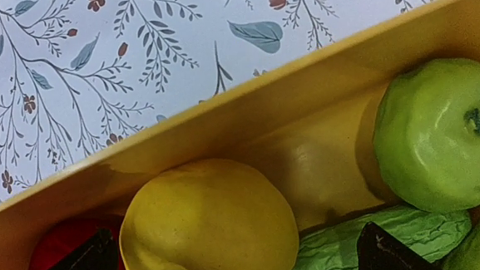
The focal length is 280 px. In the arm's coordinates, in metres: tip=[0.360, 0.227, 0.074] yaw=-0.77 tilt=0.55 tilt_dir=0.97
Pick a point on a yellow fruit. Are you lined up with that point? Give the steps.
Yellow fruit: at (208, 230)
Spot straight below the gripper: (236, 244)
Error right in the picture ≈ -0.008 m
Error up in the picture ≈ 0.009 m
Picture right, in the arm's axes = (cos(yaw), sin(yaw)) = (cos(-0.77), sin(-0.77)) = (0.718, -0.696)
Picture up, in the arm's axes = (-sin(yaw), cos(yaw)) = (0.696, 0.718)
Move = error right · picture right + error up · picture up = -0.008 · (0.718, -0.696) + 0.009 · (0.696, 0.718) = (0.001, 0.012) m
New position = tip + move = (0.360, 0.227) + (0.001, 0.012) = (0.361, 0.239) m
Length of the move = √(0.001² + 0.012²) = 0.012 m
Lined up (within 0.02 m)? 0.012 < 0.02, so yes
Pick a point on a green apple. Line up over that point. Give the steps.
Green apple: at (440, 134)
Spot straight below the gripper: (236, 244)
Error right in the picture ≈ 0.079 m
Error up in the picture ≈ 0.036 m
Picture right, in the arm's axes = (cos(yaw), sin(yaw)) = (cos(-0.77), sin(-0.77)) = (0.718, -0.696)
Picture up, in the arm's axes = (-sin(yaw), cos(yaw)) = (0.696, 0.718)
Move = error right · picture right + error up · picture up = 0.079 · (0.718, -0.696) + 0.036 · (0.696, 0.718) = (0.082, -0.029) m
New position = tip + move = (0.360, 0.227) + (0.082, -0.029) = (0.442, 0.198) m
Length of the move = √(0.082² + (-0.029)²) = 0.087 m
Lined up before the move (within 0.02 m)? 0.087 ≥ 0.02, so no
